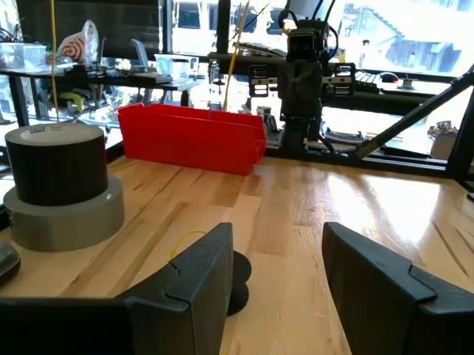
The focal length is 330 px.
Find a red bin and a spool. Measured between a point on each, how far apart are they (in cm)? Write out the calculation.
Red bin: pixel (185, 136), depth ≈ 64.0 cm
Spool: pixel (56, 150), depth ≈ 35.7 cm
Difference across the image ≈ 11.0 cm
Depth difference = 64.0 − 35.7 = 28.3 cm
Straight-line distance = √(difference across the image² + depth difference²) = √(11.0² + 28.3²) = 30.4 cm
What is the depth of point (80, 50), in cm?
315.7
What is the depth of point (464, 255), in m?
0.441
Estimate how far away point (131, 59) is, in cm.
345.1
